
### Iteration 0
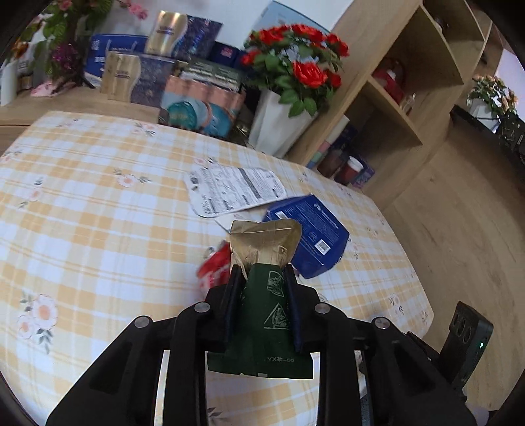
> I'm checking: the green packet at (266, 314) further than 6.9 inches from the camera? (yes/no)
no
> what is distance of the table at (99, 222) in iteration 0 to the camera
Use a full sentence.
Measured from the camera, the table at (99, 222) in iteration 0 is 7.7 inches away.

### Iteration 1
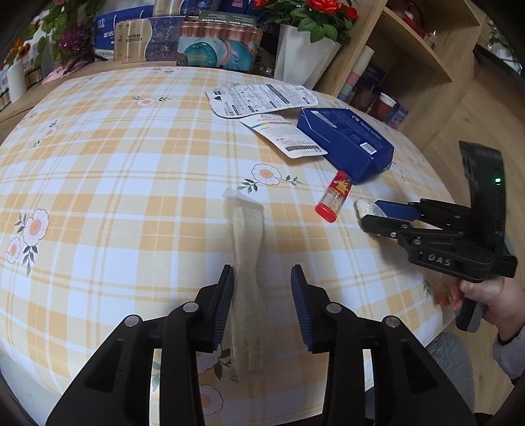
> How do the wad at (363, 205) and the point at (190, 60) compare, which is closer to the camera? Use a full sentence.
Of the wad at (363, 205) and the point at (190, 60), nearest the camera position is the wad at (363, 205).
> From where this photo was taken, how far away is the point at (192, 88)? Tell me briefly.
The camera depth at the point at (192, 88) is 11.1 inches.
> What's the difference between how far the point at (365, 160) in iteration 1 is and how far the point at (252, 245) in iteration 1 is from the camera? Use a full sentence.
Relative to the point at (252, 245) in iteration 1, the point at (365, 160) in iteration 1 is further back by 2.3 inches.
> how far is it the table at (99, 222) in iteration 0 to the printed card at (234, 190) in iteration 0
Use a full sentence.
As the crow flies, the table at (99, 222) in iteration 0 to the printed card at (234, 190) in iteration 0 is 8.7 inches.
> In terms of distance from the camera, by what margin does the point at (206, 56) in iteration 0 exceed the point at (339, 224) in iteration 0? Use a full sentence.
Seen from the camera, the point at (206, 56) in iteration 0 lies further off than the point at (339, 224) in iteration 0 by about 3.6 inches.
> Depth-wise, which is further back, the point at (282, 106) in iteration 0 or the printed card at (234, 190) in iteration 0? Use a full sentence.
Given the point at (282, 106) in iteration 0 and the printed card at (234, 190) in iteration 0, the farther one from the lens is the point at (282, 106) in iteration 0.
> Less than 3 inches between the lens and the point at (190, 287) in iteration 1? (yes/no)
no
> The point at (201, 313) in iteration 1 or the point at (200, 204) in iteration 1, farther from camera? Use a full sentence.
Seen from the camera, of the point at (201, 313) in iteration 1 and the point at (200, 204) in iteration 1 the further one is the point at (200, 204) in iteration 1.
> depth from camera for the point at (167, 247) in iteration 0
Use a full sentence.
The point at (167, 247) in iteration 0 has a depth from the camera of 9.0 inches.
